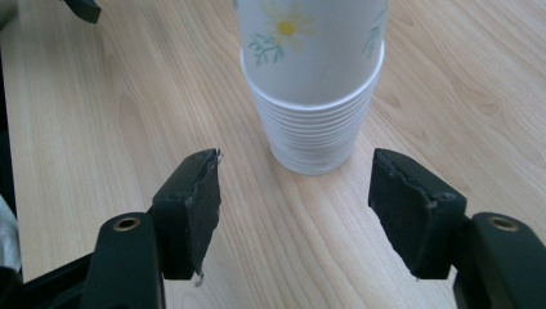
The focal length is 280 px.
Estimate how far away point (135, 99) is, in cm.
28.2
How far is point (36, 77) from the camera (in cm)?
31.3
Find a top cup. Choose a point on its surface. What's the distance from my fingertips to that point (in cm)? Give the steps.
Where the fingertips would meet: at (294, 170), depth ~ 11.2 cm
Top cup: at (312, 40), depth ~ 9.8 cm
Ahead = object depth - fingertip depth = 9.8 - 11.2 = -1.4 cm
Right of the fingertips ~ 0.5 cm
Down from the fingertips ~ -4.6 cm
Straight-line distance = sqrt(ahead**2 + right**2 + down**2) = sqrt((-1.4)**2 + 0.5**2 + (-4.6)**2) = 4.8 cm
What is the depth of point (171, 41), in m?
0.30
